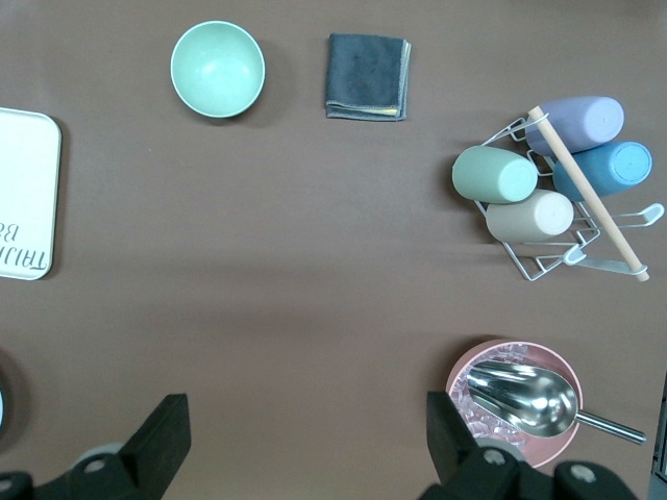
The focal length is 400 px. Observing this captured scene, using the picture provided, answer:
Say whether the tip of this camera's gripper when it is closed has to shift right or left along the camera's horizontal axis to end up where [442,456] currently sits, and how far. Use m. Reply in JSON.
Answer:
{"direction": "right", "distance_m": 0.045}

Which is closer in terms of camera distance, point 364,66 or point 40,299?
point 364,66

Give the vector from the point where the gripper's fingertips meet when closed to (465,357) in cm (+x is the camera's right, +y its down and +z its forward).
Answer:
(20.4, 9.9, 43.6)

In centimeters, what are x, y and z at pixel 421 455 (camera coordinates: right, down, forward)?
(14.6, 34.7, 68.2)

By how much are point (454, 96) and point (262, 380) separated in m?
0.554

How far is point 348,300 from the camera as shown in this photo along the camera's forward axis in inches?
25.91

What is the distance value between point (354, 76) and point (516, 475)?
1.996 ft

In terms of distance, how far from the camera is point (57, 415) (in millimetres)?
677

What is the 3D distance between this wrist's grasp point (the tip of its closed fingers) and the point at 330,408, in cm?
55.0

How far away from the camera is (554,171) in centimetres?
58.3

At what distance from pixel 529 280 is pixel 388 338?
9.78 inches

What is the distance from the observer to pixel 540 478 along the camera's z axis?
0.337ft

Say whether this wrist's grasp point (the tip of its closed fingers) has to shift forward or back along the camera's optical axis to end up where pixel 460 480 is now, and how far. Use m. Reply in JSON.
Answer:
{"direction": "back", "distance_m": 0.070}

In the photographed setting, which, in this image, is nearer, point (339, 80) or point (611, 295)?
point (339, 80)

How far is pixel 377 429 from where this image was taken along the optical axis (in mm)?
678

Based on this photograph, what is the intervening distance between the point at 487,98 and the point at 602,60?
0.187 m

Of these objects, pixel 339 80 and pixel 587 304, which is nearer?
pixel 339 80

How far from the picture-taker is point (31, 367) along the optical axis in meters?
0.670

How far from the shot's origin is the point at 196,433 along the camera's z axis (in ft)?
2.229

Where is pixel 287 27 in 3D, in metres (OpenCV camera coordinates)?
(-0.076, -0.347, 0.620)

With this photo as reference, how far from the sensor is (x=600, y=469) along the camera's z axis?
0.311 ft

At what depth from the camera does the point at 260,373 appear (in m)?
0.669

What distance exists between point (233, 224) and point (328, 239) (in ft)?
0.505

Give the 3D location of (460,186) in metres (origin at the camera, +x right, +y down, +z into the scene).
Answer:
(0.177, -0.092, 0.573)

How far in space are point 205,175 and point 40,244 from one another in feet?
0.963
